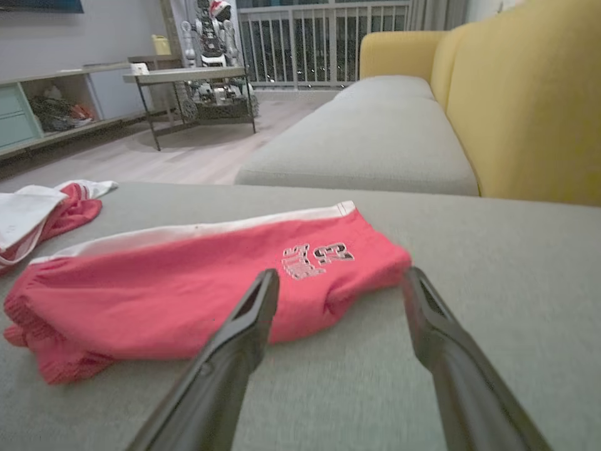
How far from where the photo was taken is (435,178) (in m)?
0.62

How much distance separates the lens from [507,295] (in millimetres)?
239

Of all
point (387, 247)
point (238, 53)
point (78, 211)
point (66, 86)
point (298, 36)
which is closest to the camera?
point (387, 247)

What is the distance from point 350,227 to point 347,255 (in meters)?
0.06

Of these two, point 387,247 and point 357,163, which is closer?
point 387,247

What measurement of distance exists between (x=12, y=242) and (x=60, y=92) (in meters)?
2.71

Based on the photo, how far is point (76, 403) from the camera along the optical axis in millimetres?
214

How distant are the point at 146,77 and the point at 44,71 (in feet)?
3.13

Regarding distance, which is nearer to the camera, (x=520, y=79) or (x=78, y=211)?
(x=78, y=211)

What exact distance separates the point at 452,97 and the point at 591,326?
1.29 meters

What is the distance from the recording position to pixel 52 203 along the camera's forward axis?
16.33 inches

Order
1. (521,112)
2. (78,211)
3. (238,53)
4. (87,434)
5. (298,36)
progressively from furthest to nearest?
(298,36), (238,53), (521,112), (78,211), (87,434)

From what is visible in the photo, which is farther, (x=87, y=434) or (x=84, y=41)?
(x=84, y=41)

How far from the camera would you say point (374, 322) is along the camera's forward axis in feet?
0.76

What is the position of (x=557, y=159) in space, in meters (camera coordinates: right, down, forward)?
(0.434, -0.114, 0.481)

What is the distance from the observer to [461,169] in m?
0.64

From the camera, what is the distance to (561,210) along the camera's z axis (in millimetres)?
380

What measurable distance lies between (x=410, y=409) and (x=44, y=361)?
0.813ft

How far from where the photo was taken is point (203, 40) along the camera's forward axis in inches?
110.11

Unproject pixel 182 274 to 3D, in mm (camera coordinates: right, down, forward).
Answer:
(-99, 42, 270)

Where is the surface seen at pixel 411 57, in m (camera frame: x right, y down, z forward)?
(0.898, -1.351, 2.503)

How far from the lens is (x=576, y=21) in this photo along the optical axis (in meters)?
0.42

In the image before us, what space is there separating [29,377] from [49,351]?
0.04 metres
